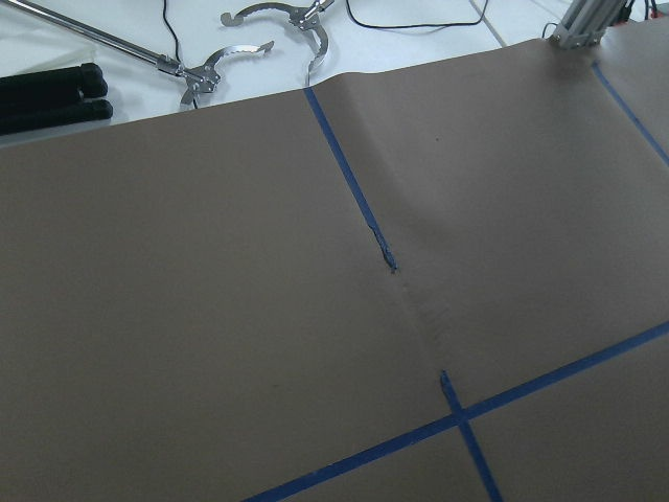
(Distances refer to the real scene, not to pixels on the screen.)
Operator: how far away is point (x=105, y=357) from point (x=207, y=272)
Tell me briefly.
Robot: 10.5 cm
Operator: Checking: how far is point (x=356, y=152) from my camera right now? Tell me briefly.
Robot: Maybe 50.8 cm.
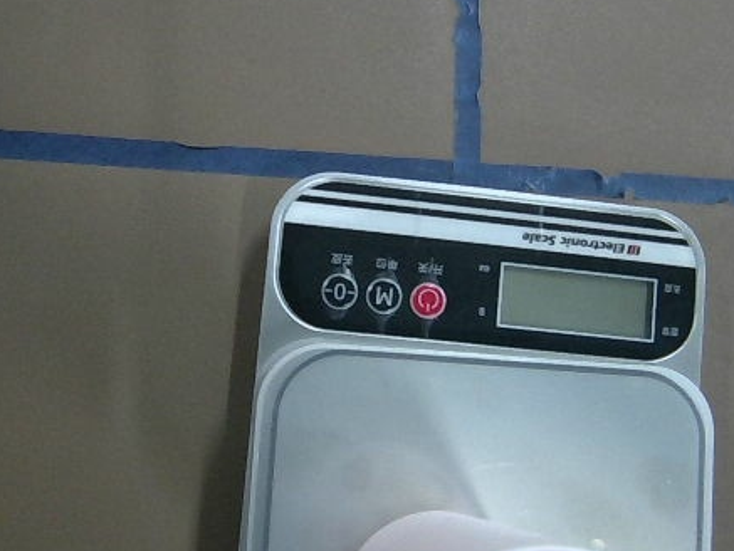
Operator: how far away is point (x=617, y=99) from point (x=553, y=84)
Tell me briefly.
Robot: 2.5 cm
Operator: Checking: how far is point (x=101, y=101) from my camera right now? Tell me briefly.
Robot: Maybe 26.4 cm.
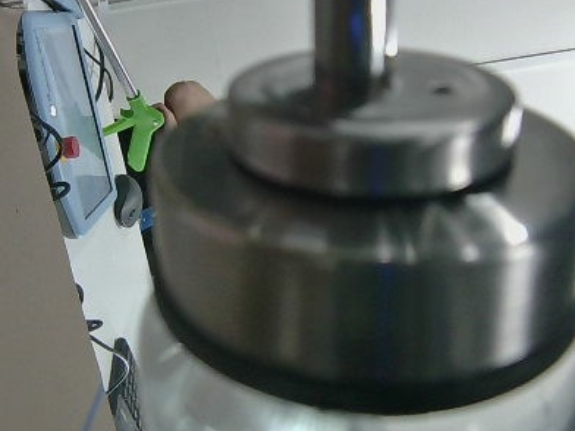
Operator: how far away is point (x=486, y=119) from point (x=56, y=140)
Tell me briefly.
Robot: 72.4 cm
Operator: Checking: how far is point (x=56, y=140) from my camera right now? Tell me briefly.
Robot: Maybe 84.3 cm.
